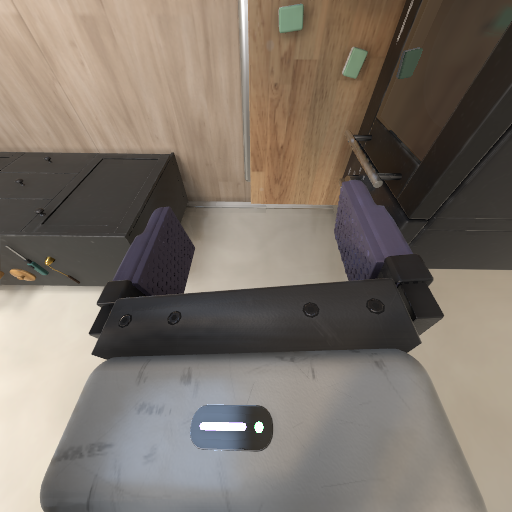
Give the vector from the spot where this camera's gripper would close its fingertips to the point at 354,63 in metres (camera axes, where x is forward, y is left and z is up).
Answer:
(0.221, -0.164, 0.299)

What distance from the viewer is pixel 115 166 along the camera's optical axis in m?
1.257

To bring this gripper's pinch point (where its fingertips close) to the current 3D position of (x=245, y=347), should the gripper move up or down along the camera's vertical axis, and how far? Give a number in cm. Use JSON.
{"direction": "down", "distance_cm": 4.8}

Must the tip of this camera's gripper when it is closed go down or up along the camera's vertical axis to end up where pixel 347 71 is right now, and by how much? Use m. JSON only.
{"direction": "up", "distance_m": 0.292}

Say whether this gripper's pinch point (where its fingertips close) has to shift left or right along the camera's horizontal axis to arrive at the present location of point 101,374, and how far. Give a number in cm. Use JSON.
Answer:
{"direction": "left", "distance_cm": 4.5}

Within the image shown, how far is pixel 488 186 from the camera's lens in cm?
24.2

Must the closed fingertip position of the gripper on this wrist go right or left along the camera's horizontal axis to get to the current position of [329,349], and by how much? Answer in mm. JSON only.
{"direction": "right", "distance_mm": 19}

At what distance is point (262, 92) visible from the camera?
1.298 ft

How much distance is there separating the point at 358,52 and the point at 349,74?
1.10 inches

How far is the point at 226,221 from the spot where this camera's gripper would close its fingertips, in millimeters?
1480

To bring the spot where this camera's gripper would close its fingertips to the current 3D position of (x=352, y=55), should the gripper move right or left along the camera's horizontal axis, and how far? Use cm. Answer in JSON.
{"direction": "right", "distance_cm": 15.7}

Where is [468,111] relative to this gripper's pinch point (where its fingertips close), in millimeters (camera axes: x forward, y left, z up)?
(76, -208, 119)

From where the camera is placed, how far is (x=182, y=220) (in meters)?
1.577

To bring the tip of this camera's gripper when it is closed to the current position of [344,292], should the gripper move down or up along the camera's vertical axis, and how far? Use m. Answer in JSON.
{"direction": "down", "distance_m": 0.033}

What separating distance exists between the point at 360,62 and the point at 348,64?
19 mm

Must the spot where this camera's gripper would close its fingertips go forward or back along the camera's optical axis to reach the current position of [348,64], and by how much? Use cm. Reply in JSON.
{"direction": "forward", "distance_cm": 22.2}

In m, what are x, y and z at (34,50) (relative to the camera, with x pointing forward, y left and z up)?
(1.018, 1.072, 0.995)

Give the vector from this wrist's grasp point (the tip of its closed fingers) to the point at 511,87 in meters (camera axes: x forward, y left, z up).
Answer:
(0.043, -0.209, 0.116)

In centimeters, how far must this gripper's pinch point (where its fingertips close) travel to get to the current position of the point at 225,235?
137.7

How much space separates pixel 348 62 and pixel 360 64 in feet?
0.068
